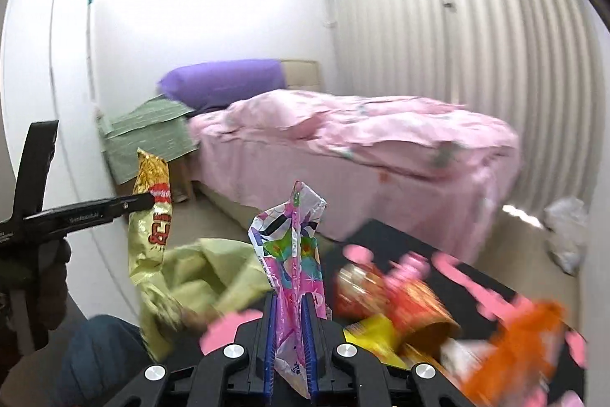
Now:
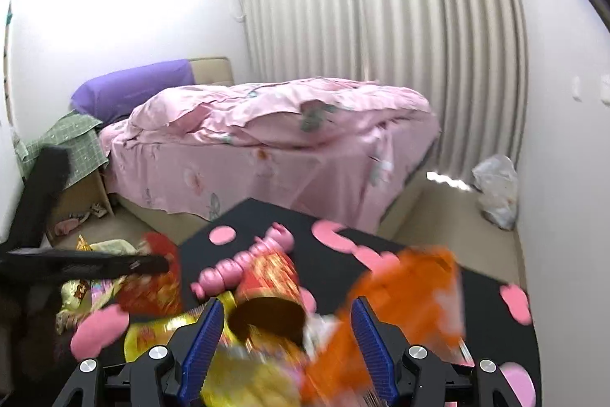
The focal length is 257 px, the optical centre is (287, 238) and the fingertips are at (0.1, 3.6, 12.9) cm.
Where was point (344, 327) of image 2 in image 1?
[507, 354]
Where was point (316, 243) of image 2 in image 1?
[437, 273]
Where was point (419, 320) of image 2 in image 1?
[536, 355]
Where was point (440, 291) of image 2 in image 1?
[547, 333]
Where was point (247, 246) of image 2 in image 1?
[386, 269]
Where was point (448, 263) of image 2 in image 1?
[558, 312]
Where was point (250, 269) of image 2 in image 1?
[403, 293]
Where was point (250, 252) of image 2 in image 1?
[394, 277]
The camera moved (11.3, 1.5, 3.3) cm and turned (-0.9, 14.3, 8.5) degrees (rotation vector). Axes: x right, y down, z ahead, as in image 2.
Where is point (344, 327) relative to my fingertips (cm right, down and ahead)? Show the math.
Match in image 1: (507, 354)
Lens distortion: too large to triangulate
Depth ≈ 15.3 cm
Right of the camera ≈ 3.6 cm
Down from the camera ≈ 5.6 cm
From the fingertips = (right, down, depth) - fingertips = (3.6, 5.6, 15.3) - (0.1, 3.6, 12.9) = (3.5, 2.0, 2.4) cm
If I closed now, would that point be between the fingertips? no
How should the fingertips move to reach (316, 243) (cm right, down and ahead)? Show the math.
Match in image 1: (437, 273)
Lens distortion: too large to triangulate
Depth ≈ 36.9 cm
Right of the camera = (x - centre x) · depth / focal length = (316 - 287) · 36.9 / 257 = 4.2 cm
Down from the camera = (y - centre y) · depth / focal length = (243 - 238) · 36.9 / 257 = 0.7 cm
From the fingertips = (right, down, depth) - fingertips = (4.2, 0.7, 36.9) - (0.1, 3.6, 12.9) = (4.1, -2.9, 24.0) cm
If I closed now, would that point be between the fingertips? no
